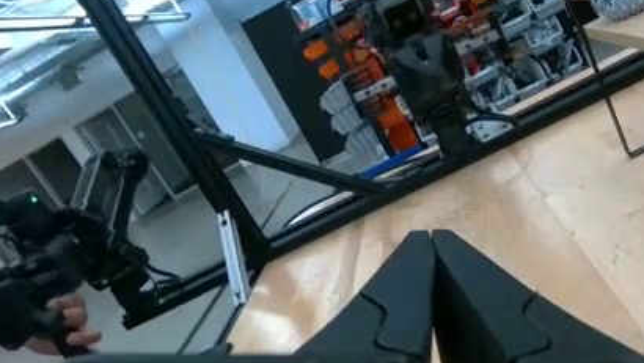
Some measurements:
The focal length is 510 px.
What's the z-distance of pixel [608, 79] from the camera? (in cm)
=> The camera is 68.8 centimeters from pixel [608, 79].
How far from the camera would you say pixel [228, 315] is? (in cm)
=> Depth: 73.0 centimeters.
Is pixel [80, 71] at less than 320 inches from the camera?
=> Yes.
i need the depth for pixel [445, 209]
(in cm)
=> I'd say 64.0 centimeters.
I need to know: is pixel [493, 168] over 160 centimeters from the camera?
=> No.
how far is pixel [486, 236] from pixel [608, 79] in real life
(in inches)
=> roughly 14.1 inches
